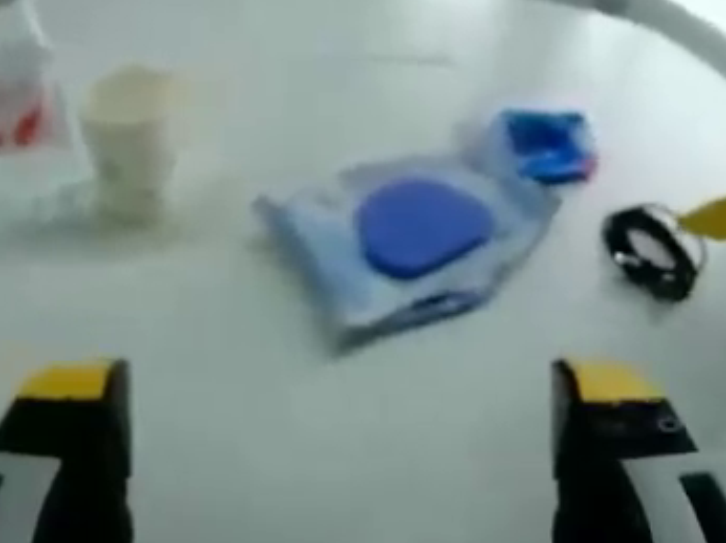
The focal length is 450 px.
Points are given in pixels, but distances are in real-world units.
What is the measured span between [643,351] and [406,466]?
19.6 centimetres

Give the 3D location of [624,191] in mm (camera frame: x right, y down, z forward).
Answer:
(285, -73, 421)

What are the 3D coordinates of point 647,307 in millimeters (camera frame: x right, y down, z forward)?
(228, 40, 308)

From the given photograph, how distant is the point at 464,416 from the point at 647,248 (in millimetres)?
266

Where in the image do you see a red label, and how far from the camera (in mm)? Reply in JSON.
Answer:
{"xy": [13, 89], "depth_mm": 170}

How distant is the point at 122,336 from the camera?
213 mm

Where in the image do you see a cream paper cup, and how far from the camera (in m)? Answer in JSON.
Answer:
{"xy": [129, 135], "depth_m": 0.219}

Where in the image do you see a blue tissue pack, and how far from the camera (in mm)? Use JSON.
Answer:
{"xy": [544, 141], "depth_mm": 392}

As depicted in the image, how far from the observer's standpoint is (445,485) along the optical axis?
200 millimetres

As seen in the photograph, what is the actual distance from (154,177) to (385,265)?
0.503ft

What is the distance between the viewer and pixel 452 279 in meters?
0.28

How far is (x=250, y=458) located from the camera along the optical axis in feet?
0.63

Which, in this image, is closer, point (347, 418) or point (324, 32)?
point (347, 418)

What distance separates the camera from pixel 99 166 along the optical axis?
0.755 feet

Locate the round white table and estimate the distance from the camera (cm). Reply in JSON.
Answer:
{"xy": [273, 382], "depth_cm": 21.9}

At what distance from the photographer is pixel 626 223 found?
1.190ft

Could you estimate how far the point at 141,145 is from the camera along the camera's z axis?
0.749 feet

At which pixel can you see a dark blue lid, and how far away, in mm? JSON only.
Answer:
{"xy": [406, 231], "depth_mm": 295}

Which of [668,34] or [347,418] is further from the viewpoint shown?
[668,34]

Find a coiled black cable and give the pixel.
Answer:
[647,250]

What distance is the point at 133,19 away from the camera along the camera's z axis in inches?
19.23

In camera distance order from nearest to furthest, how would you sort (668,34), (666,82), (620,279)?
(620,279), (666,82), (668,34)

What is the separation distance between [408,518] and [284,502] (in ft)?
0.18
